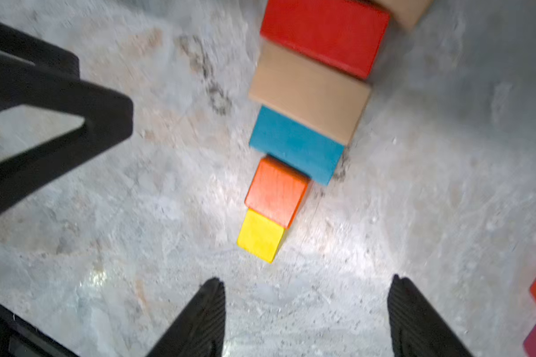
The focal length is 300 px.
[request] can u tell if the orange cube at (x=278, y=186) is left or right of gripper
[reply] left
[request] Is the yellow cube at (x=261, y=236) right of the gripper or left of it?
[reply] left
[request] Which way should the end effector shift to line up with the teal block at (x=282, y=138), left or right?
[reply] left
